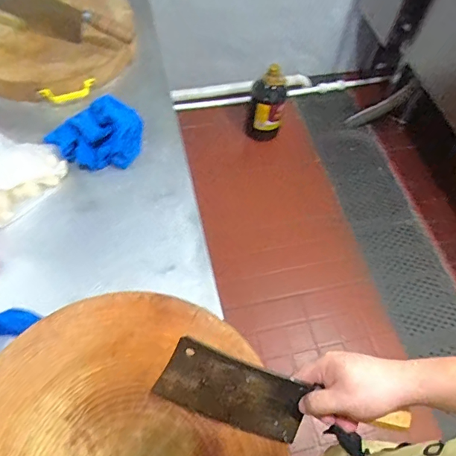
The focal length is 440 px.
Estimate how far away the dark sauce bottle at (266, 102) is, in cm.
182.8
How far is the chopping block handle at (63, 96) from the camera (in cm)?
89.4
